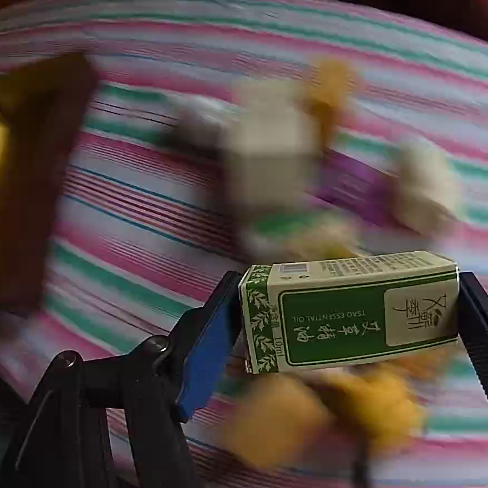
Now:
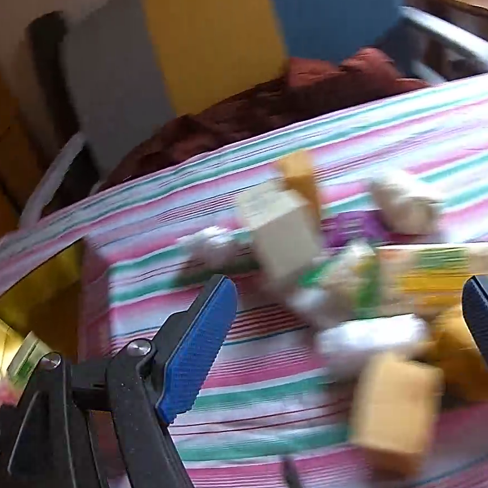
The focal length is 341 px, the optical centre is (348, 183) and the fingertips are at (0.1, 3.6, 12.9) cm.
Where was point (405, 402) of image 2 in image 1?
[275, 431]
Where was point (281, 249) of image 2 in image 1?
[260, 180]
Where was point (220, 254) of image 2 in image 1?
[206, 135]
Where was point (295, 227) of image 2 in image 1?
[284, 167]
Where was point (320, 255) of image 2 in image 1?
[296, 202]
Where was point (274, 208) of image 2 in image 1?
[271, 130]
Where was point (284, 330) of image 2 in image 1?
[222, 253]
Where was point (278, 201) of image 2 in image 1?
[282, 122]
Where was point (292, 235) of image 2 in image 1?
[277, 173]
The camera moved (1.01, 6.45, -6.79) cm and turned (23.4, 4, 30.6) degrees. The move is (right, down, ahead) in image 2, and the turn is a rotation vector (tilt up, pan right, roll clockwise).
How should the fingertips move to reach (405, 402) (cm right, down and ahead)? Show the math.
Match in image 1: (275, 431)
Lens distortion: too large to triangulate
Estimated depth ~ 14.7 cm
Right of the camera ~ 2.9 cm
Down from the camera ~ 11.2 cm
Offset = (right, down, depth) - fingertips = (2.9, 11.2, 14.7) - (0.1, 3.6, 12.9) = (2.8, 7.6, 1.8) cm
Between the fingers? no
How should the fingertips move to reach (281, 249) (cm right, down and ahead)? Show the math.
Match in image 1: (260, 180)
Lens distortion: small
With the camera's turn undone = (260, 180) rotated by (-23.4, -4, -30.6) degrees = (276, 383)
Parallax in y = 383 - 249 = 134 px
Pixels from centre = 383 - 183 = 200 px
Depth = (focal length * move down - pixels from centre * move ahead) / parallax = (341 * 6.45 - 200 * (-6.79)) / 134 = (2199.45 - (-1358)) / 134 = 3557.45 / 134 = 26.5 cm
Right of the camera ~ -5.4 cm
Down from the camera ~ 5.3 cm
Offset = (right, down, depth) - fingertips = (-5.4, 5.3, 26.5) - (0.1, 3.6, 12.9) = (-5.5, 1.7, 13.6) cm
Between the fingers? no
